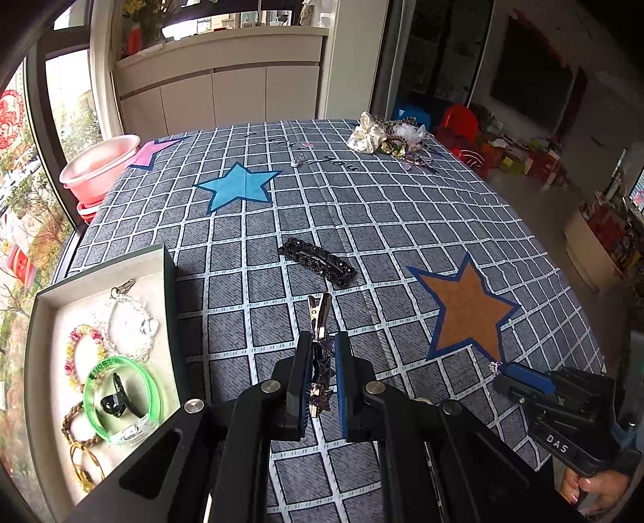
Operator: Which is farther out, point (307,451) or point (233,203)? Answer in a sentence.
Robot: That would be point (233,203).
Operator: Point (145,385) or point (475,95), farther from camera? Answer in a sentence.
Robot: That's point (475,95).
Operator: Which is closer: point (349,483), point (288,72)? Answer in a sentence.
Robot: Point (349,483) is nearer.
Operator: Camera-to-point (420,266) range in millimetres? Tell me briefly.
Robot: 262 millimetres from the camera.
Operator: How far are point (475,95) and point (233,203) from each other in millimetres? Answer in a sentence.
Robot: My estimate is 2580 millimetres.
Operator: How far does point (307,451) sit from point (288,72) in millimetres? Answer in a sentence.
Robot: I get 1462 millimetres.
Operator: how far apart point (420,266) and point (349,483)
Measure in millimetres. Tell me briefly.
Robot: Close to 224 millimetres.
